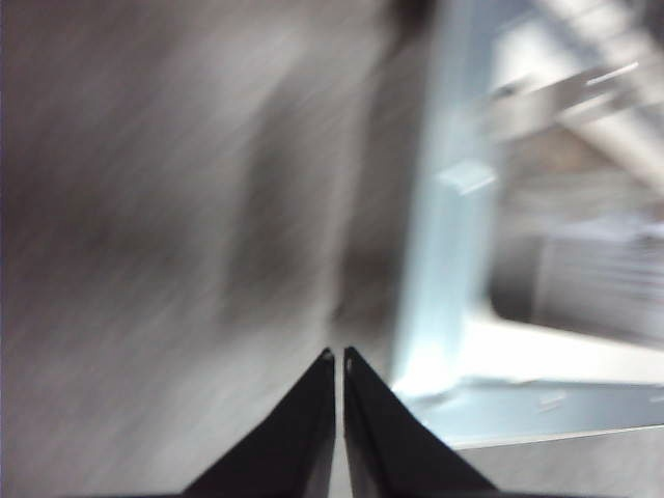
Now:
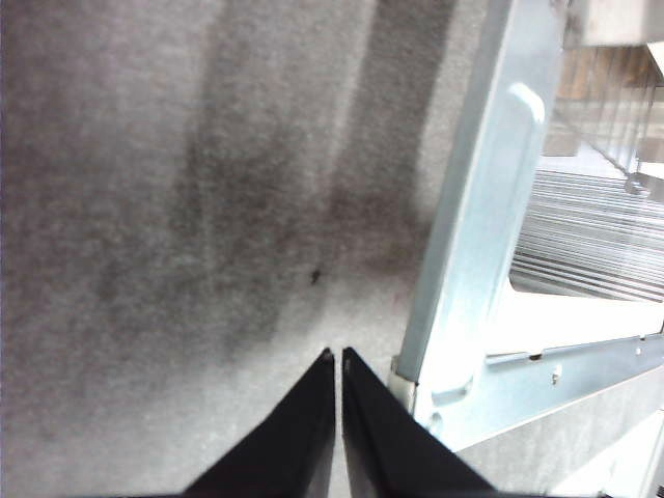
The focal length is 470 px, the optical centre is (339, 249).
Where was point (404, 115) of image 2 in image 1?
[393, 196]
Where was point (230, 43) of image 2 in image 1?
[259, 157]
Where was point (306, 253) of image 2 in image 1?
[321, 300]
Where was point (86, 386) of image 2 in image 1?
[163, 391]
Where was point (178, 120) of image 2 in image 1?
[226, 208]
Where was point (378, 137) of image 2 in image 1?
[372, 212]
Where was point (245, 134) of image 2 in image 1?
[271, 214]
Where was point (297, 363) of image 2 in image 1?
hidden
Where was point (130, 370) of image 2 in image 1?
[192, 383]
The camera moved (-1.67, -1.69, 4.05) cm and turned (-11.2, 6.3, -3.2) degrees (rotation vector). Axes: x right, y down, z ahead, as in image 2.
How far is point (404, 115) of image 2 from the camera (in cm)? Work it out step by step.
In image 1: (393, 196)
Lens distortion: small
Corrected for the turn = (393, 196) rotated by (11.2, -6.3, 3.2) degrees = (348, 102)
Shift in x = 348 - 404 = -56 px
Pixels from centre = 348 - 339 = 9 px
Depth = (focal length * move right - pixels from centre * move ahead) / shift = (470 * (-1.67) - 9 * 4.05) / (-56) = (-784.9 - 36.45) / (-56) = -821.35 / (-56) = 14.7 cm
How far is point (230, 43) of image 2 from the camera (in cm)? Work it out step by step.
In image 1: (259, 157)
Lens distortion: small
Corrected for the turn = (259, 157) rotated by (11.2, -6.3, 3.2) degrees = (206, 46)
Shift in x = 206 - 230 = -24 px
Pixels from centre = 206 - 339 = -133 px
Depth = (focal length * move right - pixels from centre * move ahead) / shift = (470 * (-1.67) - (-133) * 4.05) / (-24) = (-784.9 - (-538.65)) / (-24) = -246.25 / (-24) = 10.3 cm
